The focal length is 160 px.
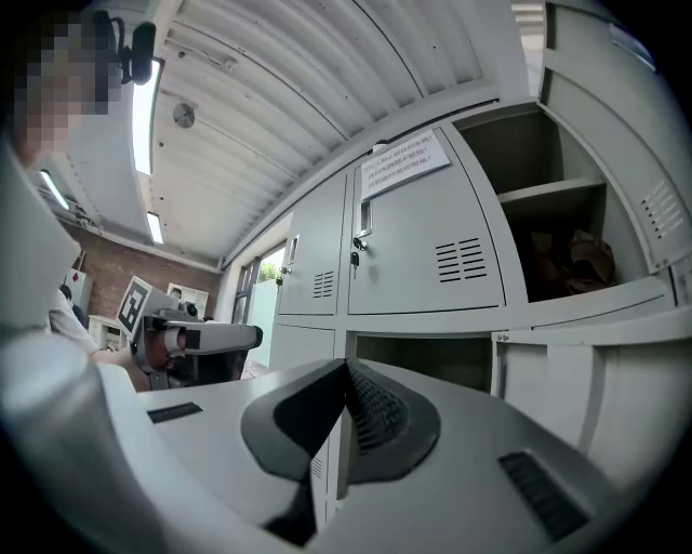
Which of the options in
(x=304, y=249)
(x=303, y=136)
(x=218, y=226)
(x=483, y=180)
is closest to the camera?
(x=483, y=180)

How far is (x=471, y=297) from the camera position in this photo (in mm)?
190

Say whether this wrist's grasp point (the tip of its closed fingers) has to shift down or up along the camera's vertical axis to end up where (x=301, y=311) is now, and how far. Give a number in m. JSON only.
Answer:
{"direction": "down", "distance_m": 0.038}

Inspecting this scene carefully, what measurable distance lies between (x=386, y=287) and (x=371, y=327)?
0.247 ft

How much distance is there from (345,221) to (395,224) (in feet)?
0.475

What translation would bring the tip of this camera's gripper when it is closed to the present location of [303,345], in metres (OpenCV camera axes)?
(-0.102, 0.117, 0.273)

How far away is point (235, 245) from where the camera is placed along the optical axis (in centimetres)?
310.5

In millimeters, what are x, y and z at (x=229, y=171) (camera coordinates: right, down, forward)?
(-1345, -1208, 1440)

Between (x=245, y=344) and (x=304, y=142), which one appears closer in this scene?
(x=245, y=344)

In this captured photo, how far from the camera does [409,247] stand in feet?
0.894

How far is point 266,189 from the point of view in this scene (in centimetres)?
178.7

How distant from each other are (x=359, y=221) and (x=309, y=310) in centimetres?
24.7

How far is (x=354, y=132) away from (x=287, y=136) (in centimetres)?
60.9

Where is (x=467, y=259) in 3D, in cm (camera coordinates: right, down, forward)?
(17.4, -2.6, 20.5)

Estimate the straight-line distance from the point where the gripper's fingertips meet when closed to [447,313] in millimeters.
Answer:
178

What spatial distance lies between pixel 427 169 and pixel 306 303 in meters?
0.416

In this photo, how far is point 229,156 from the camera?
1263 mm

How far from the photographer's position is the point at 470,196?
217 mm

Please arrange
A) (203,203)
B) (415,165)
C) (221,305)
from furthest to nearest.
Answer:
(221,305), (203,203), (415,165)

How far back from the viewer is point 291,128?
1096 millimetres

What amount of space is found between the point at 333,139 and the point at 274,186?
0.946 m

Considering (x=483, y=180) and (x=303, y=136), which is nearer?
(x=483, y=180)

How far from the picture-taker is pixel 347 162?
1.270 meters

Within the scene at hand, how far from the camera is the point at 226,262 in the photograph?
350.9 cm

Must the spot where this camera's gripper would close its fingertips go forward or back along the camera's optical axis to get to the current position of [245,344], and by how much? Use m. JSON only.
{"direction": "forward", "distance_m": 0.037}

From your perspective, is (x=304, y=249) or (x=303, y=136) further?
(x=303, y=136)

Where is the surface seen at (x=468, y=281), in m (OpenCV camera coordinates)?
(0.169, 0.007, 0.197)
